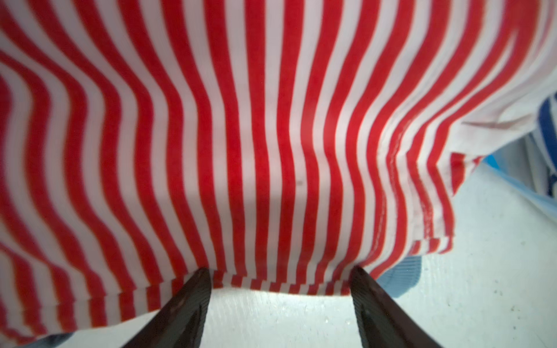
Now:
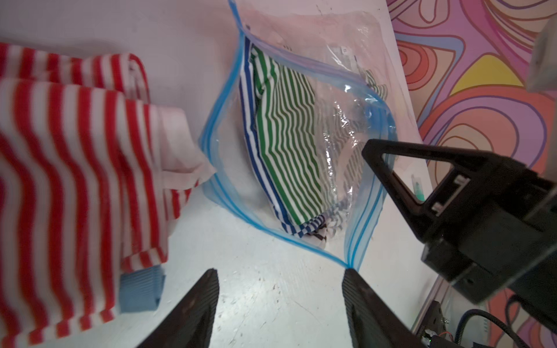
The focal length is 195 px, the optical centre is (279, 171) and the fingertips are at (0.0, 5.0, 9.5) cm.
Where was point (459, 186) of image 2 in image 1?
out of view
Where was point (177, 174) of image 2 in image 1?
[483, 131]
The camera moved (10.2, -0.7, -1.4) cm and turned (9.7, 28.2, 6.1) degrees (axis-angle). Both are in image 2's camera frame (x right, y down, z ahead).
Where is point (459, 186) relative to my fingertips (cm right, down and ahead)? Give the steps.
Match in image 1: out of view, so can't triangulate
Depth: about 12.9 cm
Right of the camera = (x - centre x) * depth / focal length = (459 - 279) * 12.9 / 195 = 11.9 cm
Down from the camera = (y - centre y) * depth / focal length = (186 - 171) * 12.9 / 195 = 1.0 cm
From the fingertips = (right, down, depth) - fingertips = (11.9, 1.0, 12.9) - (0.0, 5.0, 9.5) = (11.9, -4.0, 3.4) cm
If I closed now, would that point be between the fingertips? no
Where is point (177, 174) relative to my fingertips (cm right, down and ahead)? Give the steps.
Match in image 1: (483, 131)
Lens distortion: small
Corrected for the turn = (483, 131) rotated by (-9.7, -28.2, -6.1) degrees = (339, 160)
Disparity in x = 339 - 177 = 162 px
Pixels from centre = 339 - 279 = 60 px
Depth = (focal length * move right - pixels from centre * move ahead) / disparity = (195 * 10.2 - 60 * (-1.4)) / 162 = (1989 - (-84)) / 162 = 2073 / 162 = 12.8 cm
Right of the camera = (x - centre x) * depth / focal length = (177 - 279) * 12.8 / 195 = -6.7 cm
Down from the camera = (y - centre y) * depth / focal length = (174 - 171) * 12.8 / 195 = 0.2 cm
From the fingertips = (right, down, depth) - fingertips = (-6.7, 0.2, 12.8) - (0.0, 5.0, 9.5) = (-6.7, -4.8, 3.3) cm
If I closed now, would that point be between the fingertips? no
